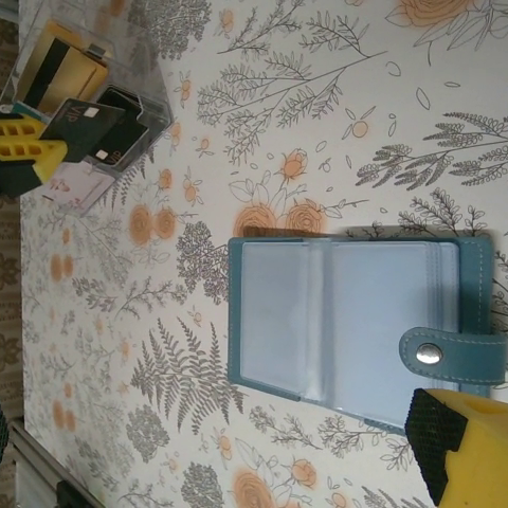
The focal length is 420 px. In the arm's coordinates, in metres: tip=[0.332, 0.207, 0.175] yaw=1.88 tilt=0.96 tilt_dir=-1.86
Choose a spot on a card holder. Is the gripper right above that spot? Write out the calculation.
Card holder: pixel (346, 318)
Spot straight below the gripper: (432, 341)
Offset right in the image ≈ -0.054 m
Offset up in the image ≈ 0.005 m
Image right, in the arm's axes = (cos(yaw), sin(yaw)) = (cos(1.88), sin(1.88)) = (-0.304, 0.953)
Image up, in the arm's axes = (-sin(yaw), cos(yaw)) = (-0.953, -0.304)
Move = offset right × image right + offset up × image up = -0.054 × (-0.304, 0.953) + 0.005 × (-0.953, -0.304) = (0.012, -0.053) m
New position = tip + move = (0.332, 0.207) + (0.012, -0.053) = (0.344, 0.154) m
Distance to move = √(0.012² + (-0.053)²) = 0.054 m
Lined up (within 0.02 m)? 0.054 ≥ 0.02, so no
